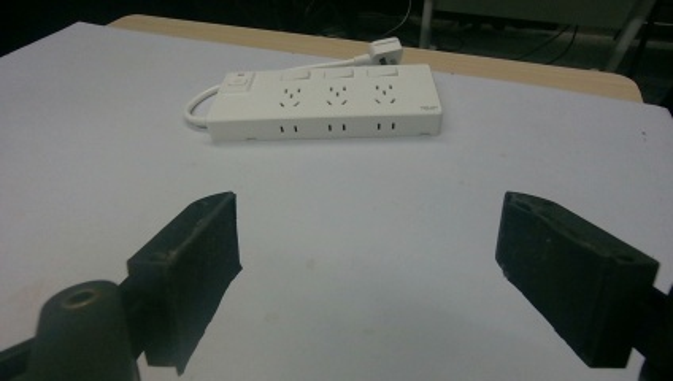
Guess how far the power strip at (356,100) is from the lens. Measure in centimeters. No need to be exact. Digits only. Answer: 32
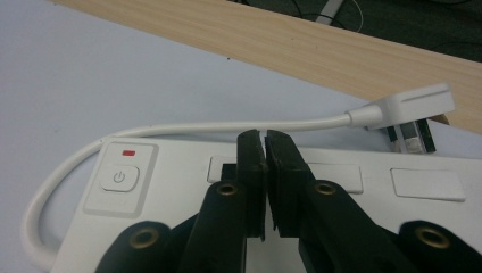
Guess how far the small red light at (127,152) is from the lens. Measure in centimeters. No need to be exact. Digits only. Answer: 13
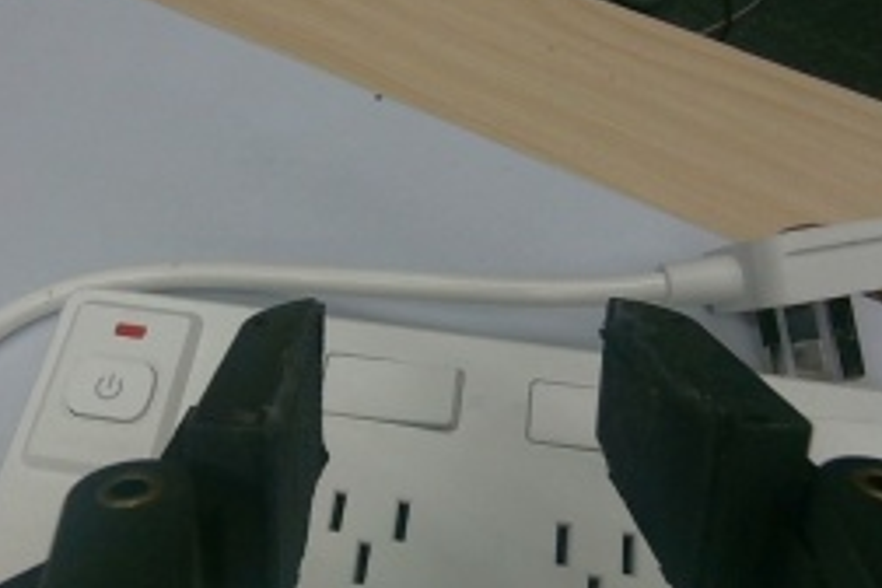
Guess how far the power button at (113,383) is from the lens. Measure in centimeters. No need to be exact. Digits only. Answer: 16
